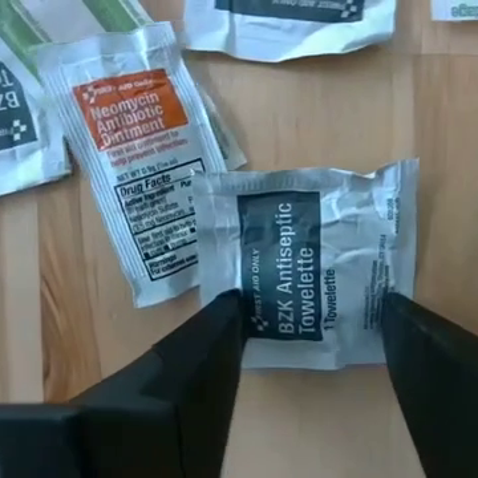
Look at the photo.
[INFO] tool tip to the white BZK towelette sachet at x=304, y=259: 1.7 cm.
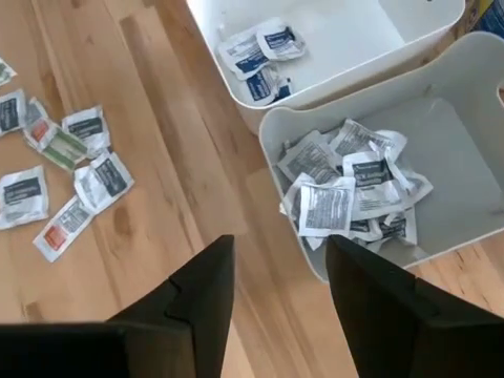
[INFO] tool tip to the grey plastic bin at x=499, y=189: 27.3 cm.
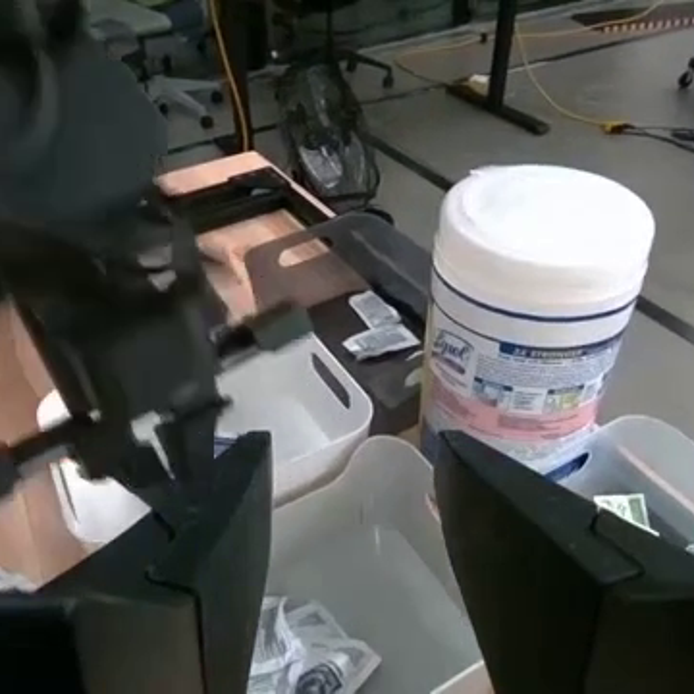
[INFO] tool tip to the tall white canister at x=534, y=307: 21.4 cm.
